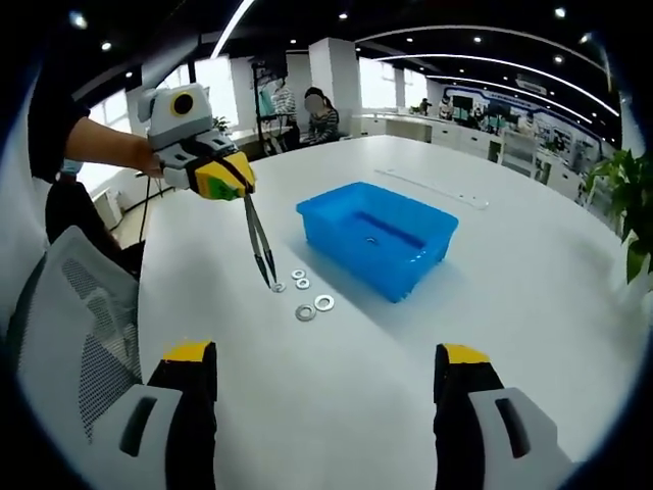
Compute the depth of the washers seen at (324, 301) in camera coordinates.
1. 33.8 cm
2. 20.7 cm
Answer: 2.
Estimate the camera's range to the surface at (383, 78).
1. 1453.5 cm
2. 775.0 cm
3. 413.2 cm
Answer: 3.
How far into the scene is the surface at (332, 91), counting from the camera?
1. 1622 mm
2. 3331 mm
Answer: 2.
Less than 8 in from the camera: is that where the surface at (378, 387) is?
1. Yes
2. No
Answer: 1.
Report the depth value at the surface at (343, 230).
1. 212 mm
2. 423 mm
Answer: 1.
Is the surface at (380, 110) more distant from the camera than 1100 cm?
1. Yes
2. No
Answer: 2.
